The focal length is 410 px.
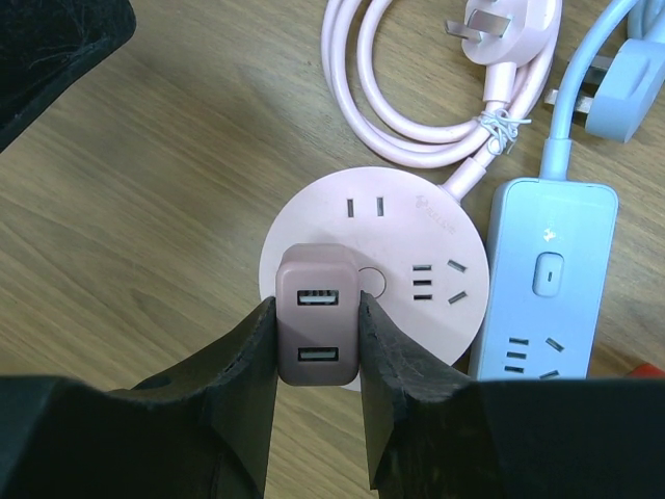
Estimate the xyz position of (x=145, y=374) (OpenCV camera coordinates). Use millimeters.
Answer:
(-109, 71, 236)

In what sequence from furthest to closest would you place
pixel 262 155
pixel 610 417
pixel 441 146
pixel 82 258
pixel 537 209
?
pixel 82 258 > pixel 262 155 > pixel 441 146 > pixel 537 209 > pixel 610 417

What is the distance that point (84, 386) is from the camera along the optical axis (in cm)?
3.5

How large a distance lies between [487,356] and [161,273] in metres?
0.17

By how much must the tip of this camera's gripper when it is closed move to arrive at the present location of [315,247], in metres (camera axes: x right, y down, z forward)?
(-0.002, -0.021, 0.004)

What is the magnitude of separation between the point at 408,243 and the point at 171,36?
6.23 inches

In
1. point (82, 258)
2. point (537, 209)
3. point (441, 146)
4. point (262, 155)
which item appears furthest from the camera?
point (82, 258)

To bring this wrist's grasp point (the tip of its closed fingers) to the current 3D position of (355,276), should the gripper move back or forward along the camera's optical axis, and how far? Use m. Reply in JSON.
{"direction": "back", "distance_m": 0.019}

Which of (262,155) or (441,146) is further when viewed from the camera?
(262,155)

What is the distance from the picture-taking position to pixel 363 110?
0.641 ft

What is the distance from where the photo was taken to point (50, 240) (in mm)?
234

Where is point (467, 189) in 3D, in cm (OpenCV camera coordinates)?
(5.8, -2.7, 17.8)

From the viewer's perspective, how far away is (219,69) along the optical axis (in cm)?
20.4

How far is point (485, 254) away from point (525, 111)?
0.204ft

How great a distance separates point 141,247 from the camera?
22.5cm

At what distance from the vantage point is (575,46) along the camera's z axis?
0.582ft

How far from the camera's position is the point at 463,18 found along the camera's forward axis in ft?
0.60

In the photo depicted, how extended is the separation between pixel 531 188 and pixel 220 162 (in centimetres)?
14.7

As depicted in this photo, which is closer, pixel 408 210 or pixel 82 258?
pixel 408 210

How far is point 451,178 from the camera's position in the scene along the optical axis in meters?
0.18

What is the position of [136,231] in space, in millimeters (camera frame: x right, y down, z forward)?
(-109, -12, 224)

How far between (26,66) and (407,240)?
13.5 centimetres

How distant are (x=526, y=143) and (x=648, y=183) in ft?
0.18

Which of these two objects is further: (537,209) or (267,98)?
(267,98)

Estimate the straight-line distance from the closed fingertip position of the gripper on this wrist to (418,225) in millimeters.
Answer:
55

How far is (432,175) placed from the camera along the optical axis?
195 mm

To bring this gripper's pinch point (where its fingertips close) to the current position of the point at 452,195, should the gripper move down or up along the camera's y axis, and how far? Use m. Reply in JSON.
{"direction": "up", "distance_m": 0.043}
